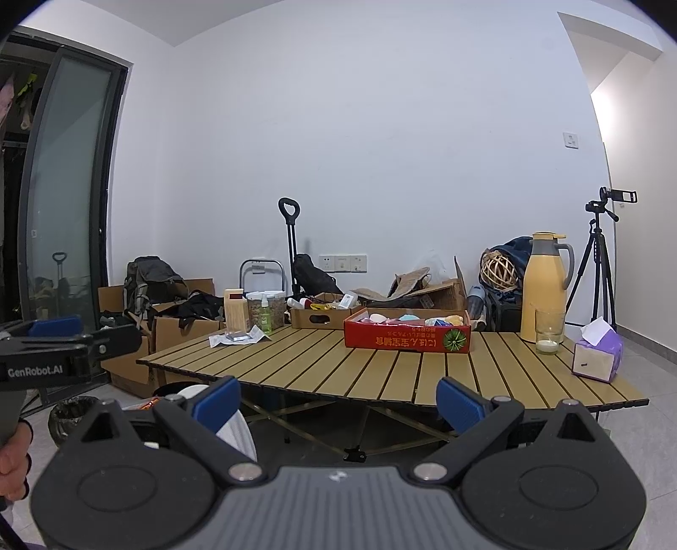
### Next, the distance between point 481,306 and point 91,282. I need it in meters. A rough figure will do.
Roughly 2.19 m.

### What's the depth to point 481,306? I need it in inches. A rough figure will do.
It's 42 in away.

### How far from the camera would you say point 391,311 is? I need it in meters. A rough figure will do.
That's 0.99 m.

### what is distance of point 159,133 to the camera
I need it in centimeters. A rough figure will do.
184 cm from the camera.

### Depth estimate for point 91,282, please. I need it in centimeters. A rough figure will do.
The depth is 156 cm.

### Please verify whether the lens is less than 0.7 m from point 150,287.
No.

